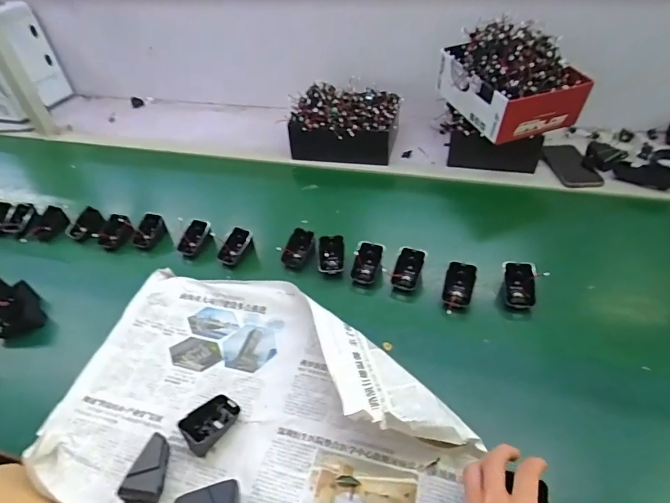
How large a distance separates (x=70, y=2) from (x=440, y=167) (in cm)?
117.0

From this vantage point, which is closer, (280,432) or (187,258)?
(280,432)

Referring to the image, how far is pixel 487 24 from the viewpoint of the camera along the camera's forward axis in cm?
83.8

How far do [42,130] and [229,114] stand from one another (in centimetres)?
51.2

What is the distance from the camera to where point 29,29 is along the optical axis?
1.198m

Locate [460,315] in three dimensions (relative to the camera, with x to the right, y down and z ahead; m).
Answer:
(0.185, 0.095, 0.602)

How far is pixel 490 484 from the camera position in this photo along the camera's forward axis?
1.236 feet

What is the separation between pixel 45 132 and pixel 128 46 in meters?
0.372

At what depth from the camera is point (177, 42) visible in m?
1.252

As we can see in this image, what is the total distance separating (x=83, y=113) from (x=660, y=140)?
5.336ft

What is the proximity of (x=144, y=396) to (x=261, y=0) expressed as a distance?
102.2cm

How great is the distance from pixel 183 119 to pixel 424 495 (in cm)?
120.1

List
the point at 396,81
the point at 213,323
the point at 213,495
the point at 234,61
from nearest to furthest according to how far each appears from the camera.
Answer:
1. the point at 213,495
2. the point at 213,323
3. the point at 396,81
4. the point at 234,61

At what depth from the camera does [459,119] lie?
2.838 feet

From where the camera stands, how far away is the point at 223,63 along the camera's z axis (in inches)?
49.60

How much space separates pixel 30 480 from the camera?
435mm

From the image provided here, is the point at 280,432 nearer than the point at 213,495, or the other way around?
the point at 213,495

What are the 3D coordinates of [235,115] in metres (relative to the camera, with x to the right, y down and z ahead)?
(-0.298, -0.408, 1.221)

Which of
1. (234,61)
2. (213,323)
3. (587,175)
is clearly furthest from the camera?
(234,61)

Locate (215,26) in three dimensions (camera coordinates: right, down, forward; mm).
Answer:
(-348, -657, 1192)

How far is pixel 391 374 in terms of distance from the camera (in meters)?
0.489

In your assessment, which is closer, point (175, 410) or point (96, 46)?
point (175, 410)

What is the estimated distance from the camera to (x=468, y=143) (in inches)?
33.26
